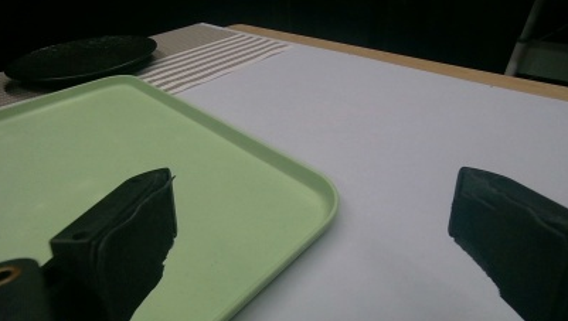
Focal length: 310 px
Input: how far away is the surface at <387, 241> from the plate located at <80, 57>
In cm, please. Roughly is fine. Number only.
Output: 54
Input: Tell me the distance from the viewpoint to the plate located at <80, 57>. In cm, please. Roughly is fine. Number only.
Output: 49
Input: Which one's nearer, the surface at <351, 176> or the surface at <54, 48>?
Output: surface at <351, 176>
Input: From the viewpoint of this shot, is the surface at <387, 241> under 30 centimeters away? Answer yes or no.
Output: yes
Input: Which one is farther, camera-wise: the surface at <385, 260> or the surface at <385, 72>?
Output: surface at <385, 72>
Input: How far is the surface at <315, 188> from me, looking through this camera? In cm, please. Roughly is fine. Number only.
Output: 22
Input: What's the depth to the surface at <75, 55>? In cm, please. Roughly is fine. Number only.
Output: 50
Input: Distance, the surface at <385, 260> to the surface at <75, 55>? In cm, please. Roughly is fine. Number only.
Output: 56
